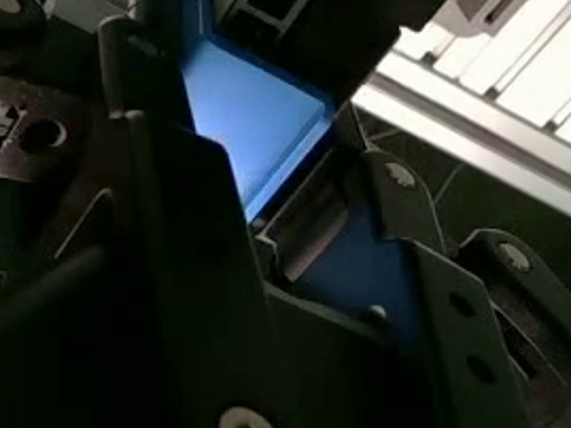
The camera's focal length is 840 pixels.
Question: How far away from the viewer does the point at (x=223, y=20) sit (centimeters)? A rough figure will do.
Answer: 12 cm

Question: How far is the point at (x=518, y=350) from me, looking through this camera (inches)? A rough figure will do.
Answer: 5 in

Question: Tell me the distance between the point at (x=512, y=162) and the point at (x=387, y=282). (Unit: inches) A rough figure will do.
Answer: 15 in

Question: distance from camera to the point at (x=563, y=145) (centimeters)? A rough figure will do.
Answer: 47 cm

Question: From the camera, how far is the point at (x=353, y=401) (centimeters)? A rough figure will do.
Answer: 9 cm

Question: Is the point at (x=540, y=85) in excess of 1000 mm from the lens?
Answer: no

